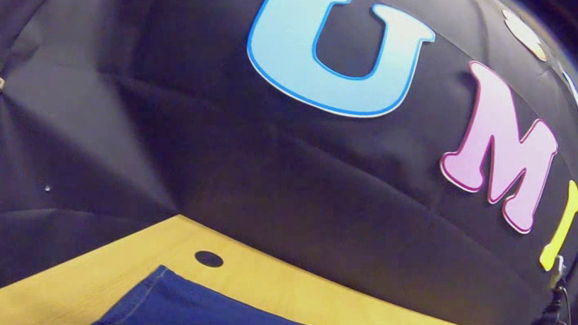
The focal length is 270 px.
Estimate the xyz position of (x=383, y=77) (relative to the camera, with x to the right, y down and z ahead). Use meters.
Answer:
(0.166, -0.169, 0.410)

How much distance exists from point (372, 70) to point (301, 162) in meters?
0.226

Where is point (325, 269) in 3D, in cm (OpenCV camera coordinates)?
(8.4, 24.3, 49.3)

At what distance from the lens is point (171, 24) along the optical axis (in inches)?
16.40

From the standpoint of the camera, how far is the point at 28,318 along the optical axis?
0.423 ft

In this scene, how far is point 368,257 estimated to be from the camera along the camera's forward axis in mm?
470

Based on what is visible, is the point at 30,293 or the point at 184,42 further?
the point at 184,42

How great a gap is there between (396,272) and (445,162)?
266 millimetres

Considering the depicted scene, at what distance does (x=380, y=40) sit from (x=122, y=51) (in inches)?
19.49

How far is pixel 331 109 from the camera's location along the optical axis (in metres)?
0.424

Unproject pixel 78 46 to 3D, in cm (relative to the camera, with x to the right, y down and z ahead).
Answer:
(-40.5, -32.2, 37.3)

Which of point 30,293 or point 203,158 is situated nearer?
point 30,293

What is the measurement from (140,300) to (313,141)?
0.389 meters

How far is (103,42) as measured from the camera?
408 millimetres

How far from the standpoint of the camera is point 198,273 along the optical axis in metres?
0.387

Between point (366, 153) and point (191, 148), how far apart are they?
0.317 metres

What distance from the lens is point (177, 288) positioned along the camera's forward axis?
1.054ft

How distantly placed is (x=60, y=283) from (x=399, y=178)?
0.568 meters

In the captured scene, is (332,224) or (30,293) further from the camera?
(332,224)

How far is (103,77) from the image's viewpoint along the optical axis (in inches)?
16.99

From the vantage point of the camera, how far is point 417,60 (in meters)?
0.401
